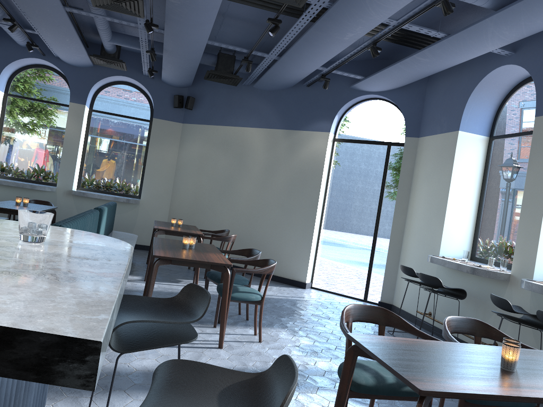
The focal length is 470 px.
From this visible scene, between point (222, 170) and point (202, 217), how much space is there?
3.33ft

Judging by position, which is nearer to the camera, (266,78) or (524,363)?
(524,363)

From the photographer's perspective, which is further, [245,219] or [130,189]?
[130,189]

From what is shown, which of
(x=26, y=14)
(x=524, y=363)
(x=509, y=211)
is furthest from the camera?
(x=26, y=14)

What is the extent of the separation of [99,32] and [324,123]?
12.7 ft

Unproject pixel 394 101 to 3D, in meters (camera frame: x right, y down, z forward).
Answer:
(1.94, -1.61, 7.41)

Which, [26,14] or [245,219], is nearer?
[26,14]

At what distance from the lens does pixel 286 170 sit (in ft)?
27.3

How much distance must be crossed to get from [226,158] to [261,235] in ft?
5.52

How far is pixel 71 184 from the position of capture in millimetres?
9191

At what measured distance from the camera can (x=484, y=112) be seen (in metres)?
6.25

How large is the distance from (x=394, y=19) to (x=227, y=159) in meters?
4.65

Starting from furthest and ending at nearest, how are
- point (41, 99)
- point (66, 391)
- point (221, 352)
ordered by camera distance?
point (41, 99) → point (221, 352) → point (66, 391)

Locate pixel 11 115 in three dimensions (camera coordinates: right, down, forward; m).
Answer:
(-5.16, -1.75, 9.34)

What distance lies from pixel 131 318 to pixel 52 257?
479 mm

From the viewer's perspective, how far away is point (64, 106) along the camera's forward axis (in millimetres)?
9563

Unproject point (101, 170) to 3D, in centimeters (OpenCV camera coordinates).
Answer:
(-354, -68, 978)

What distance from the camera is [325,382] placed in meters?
3.77

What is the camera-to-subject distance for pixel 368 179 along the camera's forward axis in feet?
25.4

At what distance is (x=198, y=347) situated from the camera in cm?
412

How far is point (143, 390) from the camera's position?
10.2 feet

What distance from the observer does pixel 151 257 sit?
5.42 metres

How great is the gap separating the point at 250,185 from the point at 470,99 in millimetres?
4045
